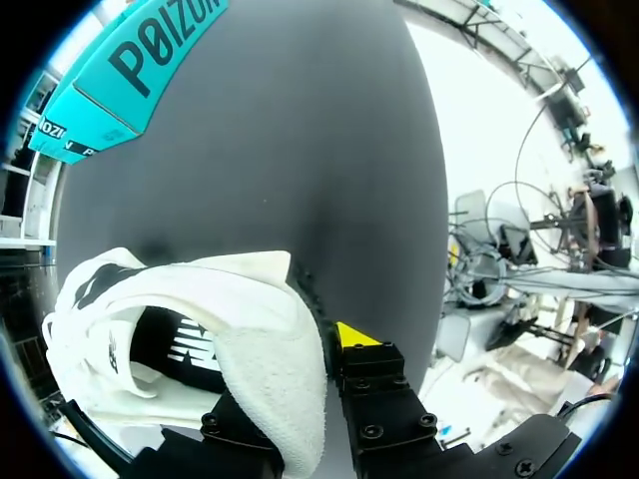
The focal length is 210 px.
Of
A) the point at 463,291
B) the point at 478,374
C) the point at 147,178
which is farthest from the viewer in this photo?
the point at 478,374

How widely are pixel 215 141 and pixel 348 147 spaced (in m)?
0.147

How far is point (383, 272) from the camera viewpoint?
201mm

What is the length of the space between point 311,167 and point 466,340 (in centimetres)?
92.1

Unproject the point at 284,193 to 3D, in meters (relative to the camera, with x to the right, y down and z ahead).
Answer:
(-0.035, -0.049, 0.196)

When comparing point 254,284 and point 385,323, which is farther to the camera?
point 385,323

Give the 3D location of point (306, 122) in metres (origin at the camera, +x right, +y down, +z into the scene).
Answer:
(-0.015, -0.132, 0.200)

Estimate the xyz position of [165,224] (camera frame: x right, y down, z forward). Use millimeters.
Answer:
(-171, -23, 186)

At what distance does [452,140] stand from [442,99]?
0.373 meters

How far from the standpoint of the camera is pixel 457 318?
2.478ft

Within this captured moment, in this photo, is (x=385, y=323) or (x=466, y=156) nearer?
(x=385, y=323)

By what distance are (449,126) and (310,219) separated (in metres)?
1.443

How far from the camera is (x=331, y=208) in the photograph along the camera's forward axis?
7.84 inches

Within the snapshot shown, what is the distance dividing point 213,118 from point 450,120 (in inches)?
59.43

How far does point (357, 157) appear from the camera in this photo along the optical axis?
0.202 meters

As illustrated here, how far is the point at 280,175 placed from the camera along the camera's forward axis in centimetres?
19.6

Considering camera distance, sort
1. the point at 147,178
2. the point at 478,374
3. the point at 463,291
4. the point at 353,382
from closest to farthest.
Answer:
the point at 353,382, the point at 147,178, the point at 463,291, the point at 478,374

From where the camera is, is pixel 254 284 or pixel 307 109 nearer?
pixel 254 284

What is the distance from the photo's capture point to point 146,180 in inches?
7.25

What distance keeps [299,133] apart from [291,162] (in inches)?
1.40

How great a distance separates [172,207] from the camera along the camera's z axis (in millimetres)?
187

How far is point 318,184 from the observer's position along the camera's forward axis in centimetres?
19.9

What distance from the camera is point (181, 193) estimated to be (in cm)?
18.8
